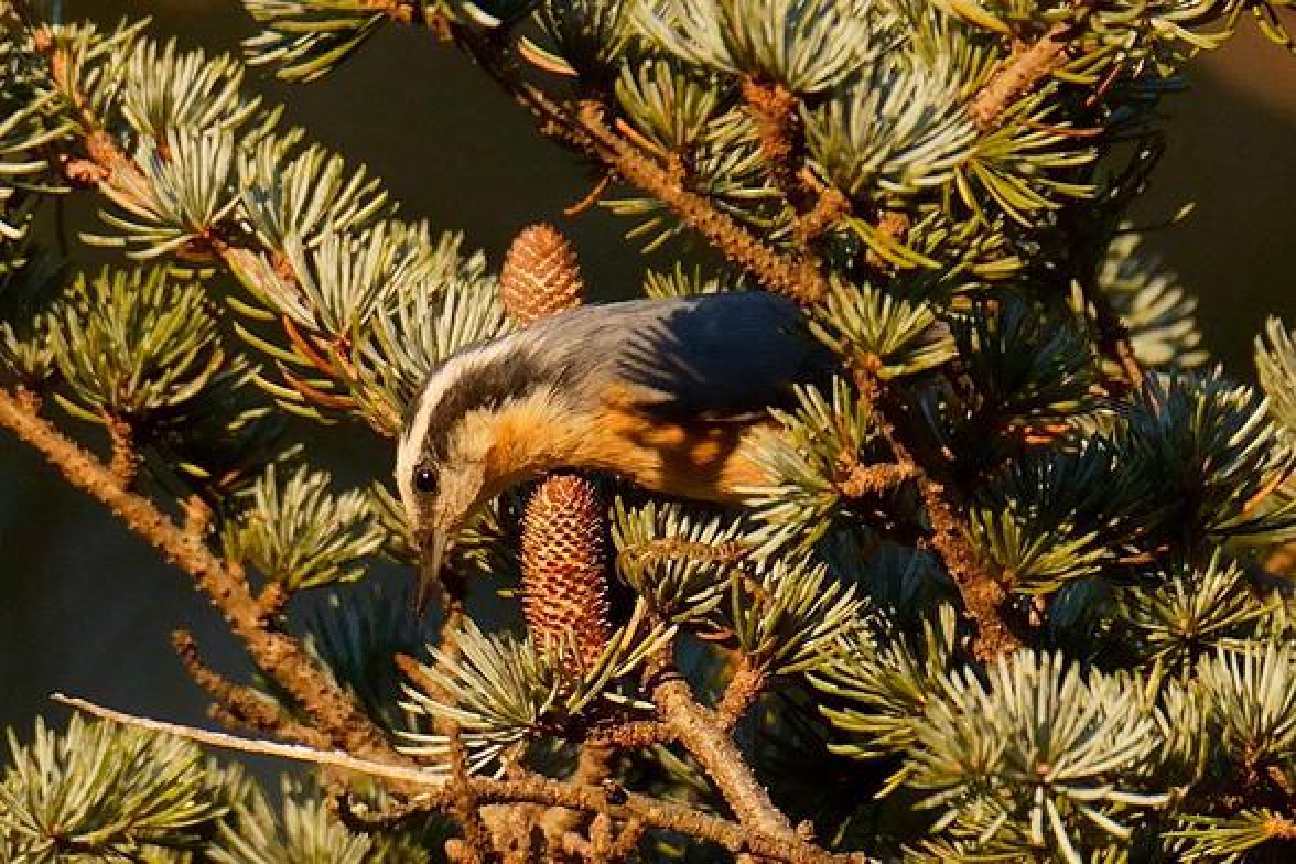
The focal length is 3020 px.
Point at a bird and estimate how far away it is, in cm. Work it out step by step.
Position in the image: (605, 406)
Edge pixels: (397, 463), (821, 344)
Apparent size = √((821 - 397)² + (463 - 344)²) = 440 px
True size ≈ 7.9 cm
Depth = focal length · true size / apparent size = 3020 · 7.9 / 440 = 54.2 cm
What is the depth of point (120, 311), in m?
0.462
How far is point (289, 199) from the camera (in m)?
0.463
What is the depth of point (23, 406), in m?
0.466
